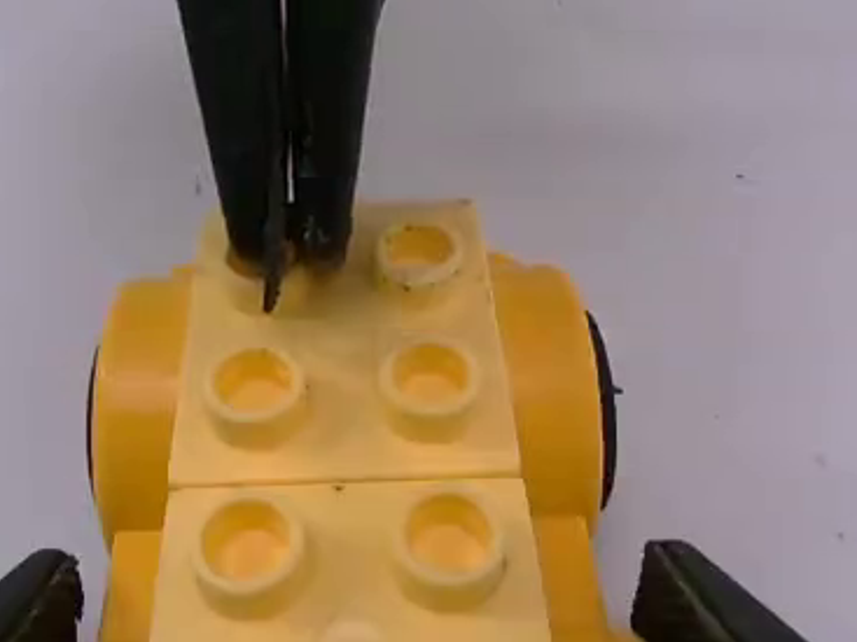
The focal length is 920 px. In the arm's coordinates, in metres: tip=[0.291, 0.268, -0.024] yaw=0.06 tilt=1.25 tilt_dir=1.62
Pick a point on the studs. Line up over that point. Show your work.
Studs: pixel (430, 379)
Going straight down, the gripper lands at: (373, 601)
Error right in the image ~ 0.006 m
Error up in the image ~ 0.013 m
Image right, in the arm's axes = (cos(yaw), sin(yaw)) = (cos(0.06), sin(0.06)) = (0.998, 0.060)
Image up, in the arm's axes = (-sin(yaw), cos(yaw)) = (-0.060, 0.998)
Move = error right * image right + error up * image up = 0.006 * (0.998, 0.060) + 0.013 * (-0.060, 0.998) = (0.005, 0.013) m
Target = tip + move = (0.291, 0.268) + (0.005, 0.013) = (0.296, 0.281) m
Distance to move = sqrt(0.005**2 + 0.013**2) = 0.014 m
Lined up to begin with (within 0.02 m)? 0.014 < 0.02, so yes
